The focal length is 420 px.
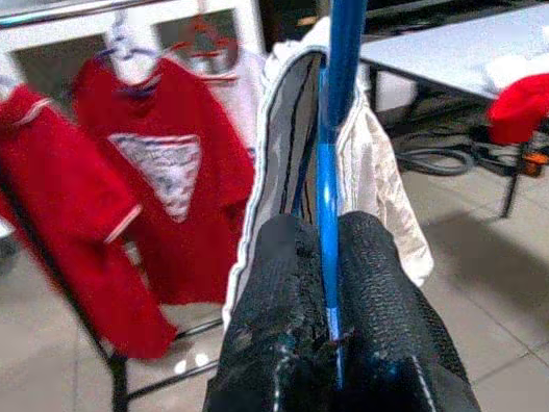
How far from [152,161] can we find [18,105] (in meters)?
0.240

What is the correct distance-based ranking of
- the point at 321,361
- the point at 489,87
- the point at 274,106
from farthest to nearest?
the point at 489,87 → the point at 274,106 → the point at 321,361

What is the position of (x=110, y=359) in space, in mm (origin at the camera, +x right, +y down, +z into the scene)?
(-424, 400, 1109)

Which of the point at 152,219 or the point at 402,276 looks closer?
the point at 402,276

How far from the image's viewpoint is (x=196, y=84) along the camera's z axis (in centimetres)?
71.4

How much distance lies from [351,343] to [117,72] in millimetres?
832

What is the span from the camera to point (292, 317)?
61 mm

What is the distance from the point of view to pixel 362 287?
0.068 metres

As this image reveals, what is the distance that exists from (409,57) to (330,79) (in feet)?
2.875

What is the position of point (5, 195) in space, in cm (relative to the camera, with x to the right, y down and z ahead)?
(-49.1, -2.0, 78.6)

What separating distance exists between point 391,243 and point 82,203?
727 millimetres

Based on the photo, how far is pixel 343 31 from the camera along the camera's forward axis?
2.69 inches

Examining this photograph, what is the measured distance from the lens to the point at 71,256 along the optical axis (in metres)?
0.858

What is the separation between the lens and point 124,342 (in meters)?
0.972

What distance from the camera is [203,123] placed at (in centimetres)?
74.4

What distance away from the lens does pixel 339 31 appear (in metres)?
0.069

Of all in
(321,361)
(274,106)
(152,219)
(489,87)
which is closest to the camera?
(321,361)

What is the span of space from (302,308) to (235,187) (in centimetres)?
71.0

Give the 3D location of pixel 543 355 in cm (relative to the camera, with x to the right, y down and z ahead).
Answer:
(63.6, 35.4, 95.1)

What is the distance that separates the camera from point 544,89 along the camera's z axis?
21.22 inches

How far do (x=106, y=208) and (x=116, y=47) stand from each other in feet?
0.977

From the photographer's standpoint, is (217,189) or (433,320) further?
(217,189)

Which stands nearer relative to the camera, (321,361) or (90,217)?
(321,361)
